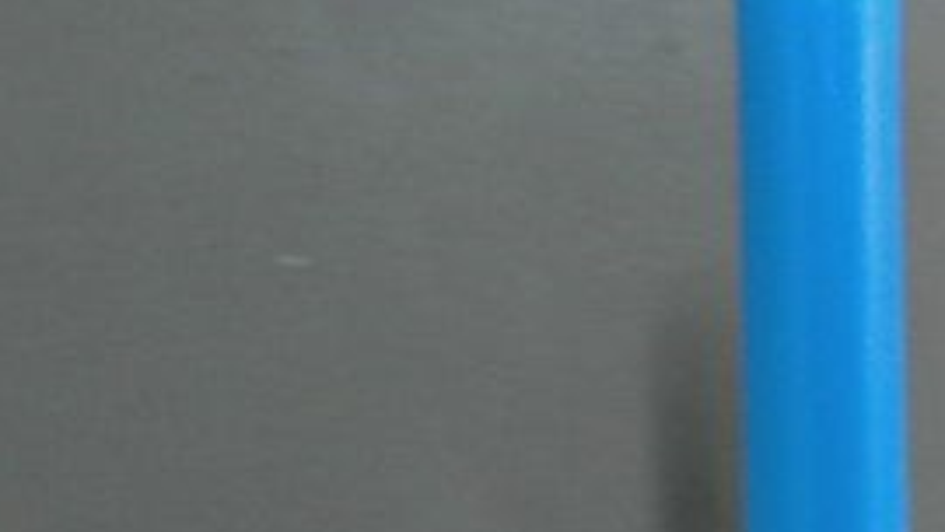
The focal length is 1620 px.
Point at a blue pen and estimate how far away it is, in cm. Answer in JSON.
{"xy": [820, 12], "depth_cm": 14.7}
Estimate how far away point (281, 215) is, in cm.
23.3
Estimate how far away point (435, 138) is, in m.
0.24
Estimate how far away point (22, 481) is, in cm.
22.7
